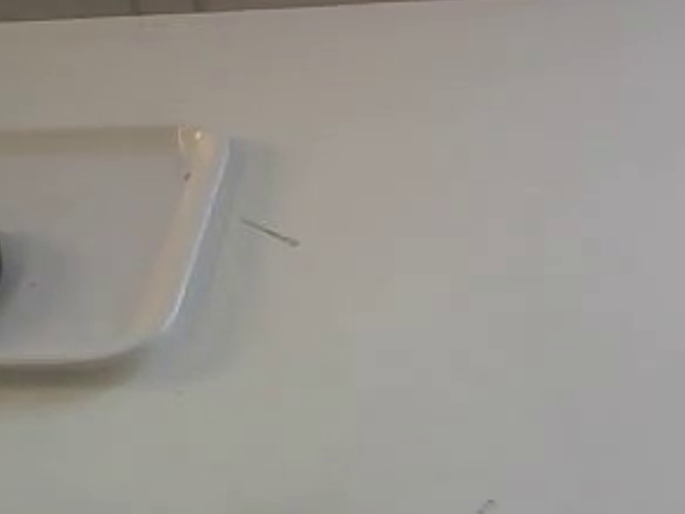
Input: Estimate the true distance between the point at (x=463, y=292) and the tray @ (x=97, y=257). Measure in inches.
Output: 6.4
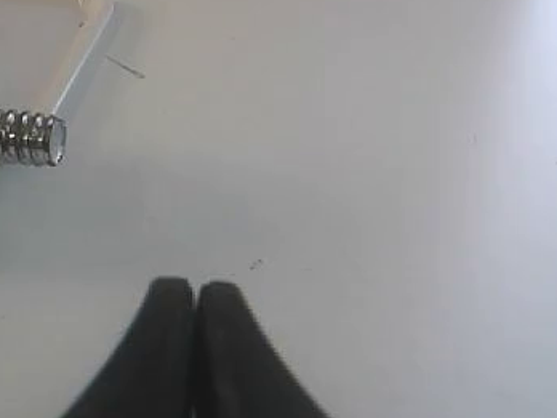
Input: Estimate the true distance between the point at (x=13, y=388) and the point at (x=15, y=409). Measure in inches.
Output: 0.4
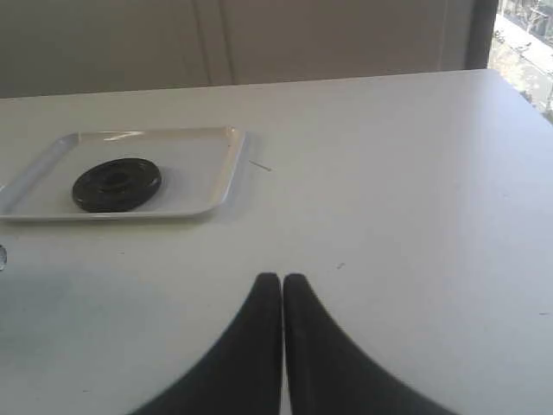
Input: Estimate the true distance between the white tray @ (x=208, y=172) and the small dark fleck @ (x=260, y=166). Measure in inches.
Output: 2.5
